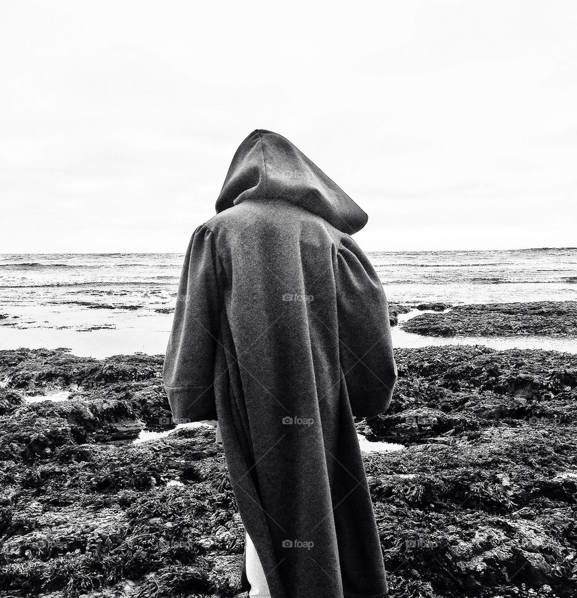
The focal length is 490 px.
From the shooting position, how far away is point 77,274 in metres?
31.1

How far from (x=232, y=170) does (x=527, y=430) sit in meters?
3.44

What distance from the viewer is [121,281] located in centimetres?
2553

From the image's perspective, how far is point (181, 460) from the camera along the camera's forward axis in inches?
146

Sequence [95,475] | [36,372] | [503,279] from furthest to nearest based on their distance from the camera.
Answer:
[503,279] → [36,372] → [95,475]

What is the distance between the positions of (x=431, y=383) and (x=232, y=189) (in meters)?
4.32

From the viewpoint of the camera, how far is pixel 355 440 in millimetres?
1933

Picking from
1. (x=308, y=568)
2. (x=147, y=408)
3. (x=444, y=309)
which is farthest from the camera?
(x=444, y=309)

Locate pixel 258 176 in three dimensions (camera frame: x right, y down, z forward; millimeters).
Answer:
(-114, -467, 1879)

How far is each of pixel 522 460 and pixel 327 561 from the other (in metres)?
2.31

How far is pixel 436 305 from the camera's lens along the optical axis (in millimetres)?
13138

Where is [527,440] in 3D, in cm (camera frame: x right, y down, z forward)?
(185, 109, 383)

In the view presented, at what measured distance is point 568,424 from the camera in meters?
4.38

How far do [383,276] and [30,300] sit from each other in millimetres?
18352

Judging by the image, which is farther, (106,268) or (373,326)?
(106,268)

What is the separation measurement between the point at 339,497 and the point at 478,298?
14.8 metres

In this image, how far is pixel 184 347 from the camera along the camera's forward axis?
1.78 metres

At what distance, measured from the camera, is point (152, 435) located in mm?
4514

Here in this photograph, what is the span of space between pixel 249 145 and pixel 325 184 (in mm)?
359

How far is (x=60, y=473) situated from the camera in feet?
11.5

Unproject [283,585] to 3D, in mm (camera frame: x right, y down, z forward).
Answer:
(-17, 1053, 1820)

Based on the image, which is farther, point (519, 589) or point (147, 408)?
point (147, 408)

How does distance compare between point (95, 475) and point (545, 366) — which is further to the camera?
point (545, 366)
